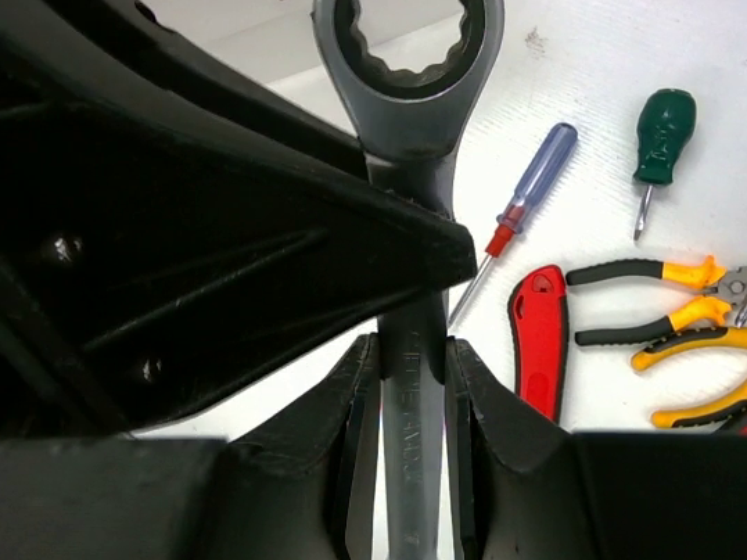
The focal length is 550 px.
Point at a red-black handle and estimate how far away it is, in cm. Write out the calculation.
Location: (538, 305)
Edge pixels: (515, 346), (568, 343)
Apparent size = √((568 - 515)² + (346 - 343)²) = 53 px
Actual size ≈ 3.4 cm
Distance from the camera = focal length × actual size / apparent size = 550 × 3.4 / 53 = 35.3 cm
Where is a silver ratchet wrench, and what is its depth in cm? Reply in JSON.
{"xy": [409, 115], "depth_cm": 11.1}
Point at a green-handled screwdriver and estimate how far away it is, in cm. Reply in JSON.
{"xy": [668, 118], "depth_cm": 33.4}
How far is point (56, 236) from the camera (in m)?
0.089
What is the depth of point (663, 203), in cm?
35.8
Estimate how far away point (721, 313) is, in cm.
33.0
